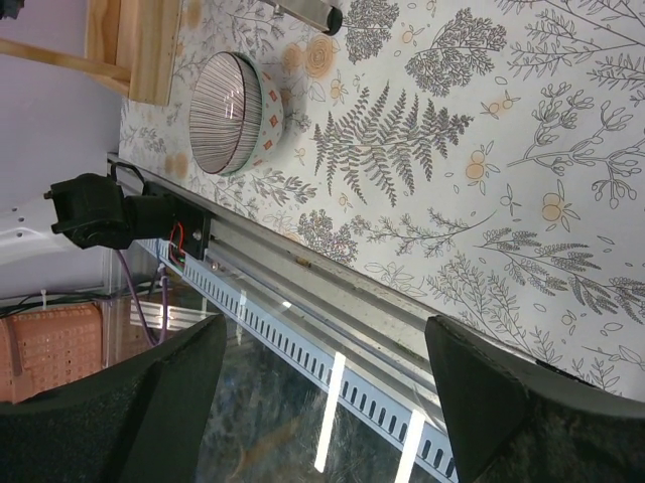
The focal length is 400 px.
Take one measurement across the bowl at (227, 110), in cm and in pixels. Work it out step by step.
Actual span ≈ 11.4 cm
Edges: (226, 52), (226, 173)
Apparent span = 173 - 52 = 121 px
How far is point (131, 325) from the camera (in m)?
0.793
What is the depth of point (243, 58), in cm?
36.3
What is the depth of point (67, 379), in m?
0.064
